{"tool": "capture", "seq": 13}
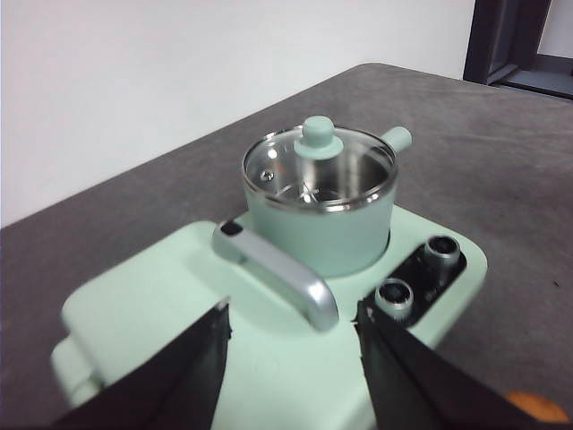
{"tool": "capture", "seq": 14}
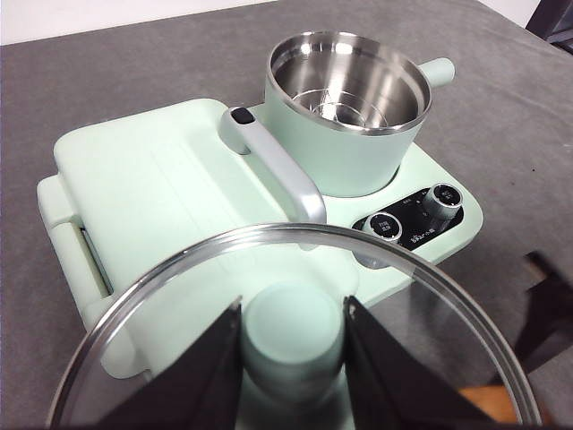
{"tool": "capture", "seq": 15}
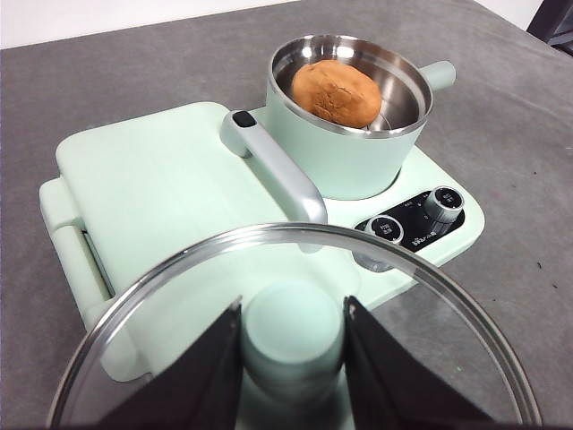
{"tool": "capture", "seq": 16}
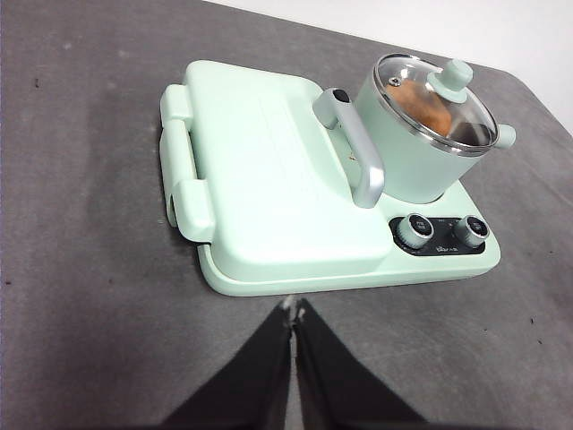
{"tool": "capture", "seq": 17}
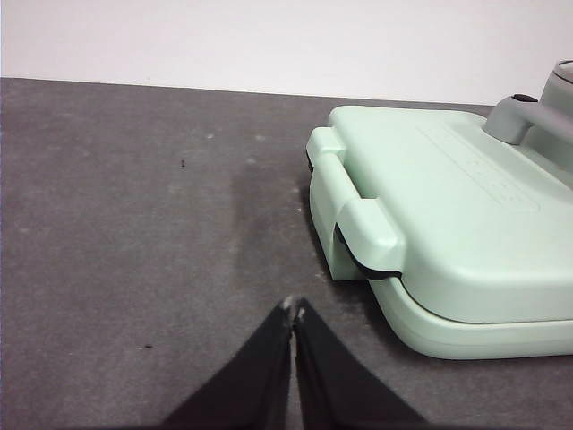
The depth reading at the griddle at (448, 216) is 0.237 m.
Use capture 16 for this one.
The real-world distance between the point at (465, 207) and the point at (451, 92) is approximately 0.147 m.
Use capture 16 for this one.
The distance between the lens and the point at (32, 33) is 0.488 m.
